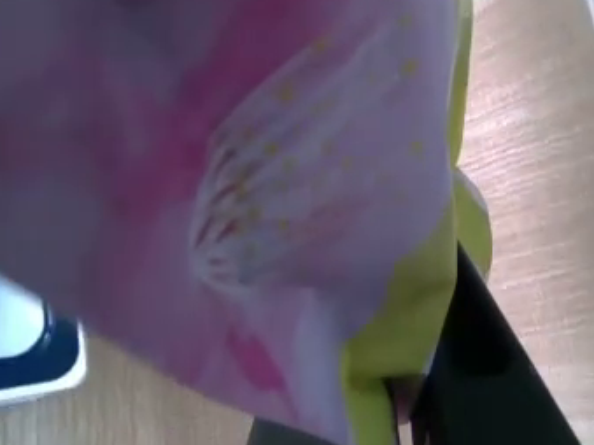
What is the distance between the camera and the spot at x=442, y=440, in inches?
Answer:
2.9in
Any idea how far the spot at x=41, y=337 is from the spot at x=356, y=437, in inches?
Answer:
8.7in
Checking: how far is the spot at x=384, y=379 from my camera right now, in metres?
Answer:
0.082m
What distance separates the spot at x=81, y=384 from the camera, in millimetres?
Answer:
272mm
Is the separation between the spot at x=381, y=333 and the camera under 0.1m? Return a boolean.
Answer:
true
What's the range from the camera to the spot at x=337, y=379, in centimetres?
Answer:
7.4cm
